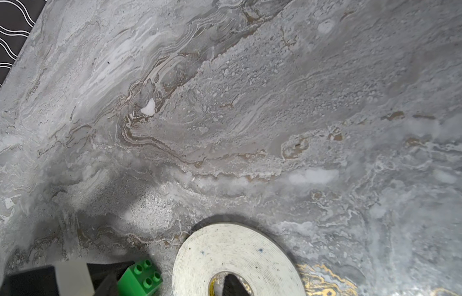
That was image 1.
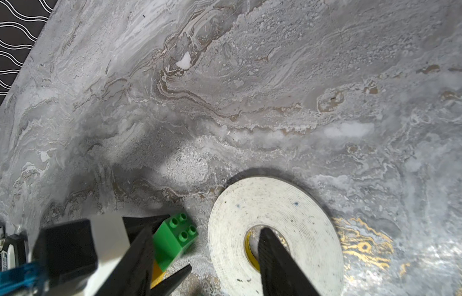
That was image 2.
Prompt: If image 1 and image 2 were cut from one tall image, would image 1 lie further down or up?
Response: up

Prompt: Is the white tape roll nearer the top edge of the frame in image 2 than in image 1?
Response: yes

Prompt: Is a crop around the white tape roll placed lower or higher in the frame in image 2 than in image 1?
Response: higher

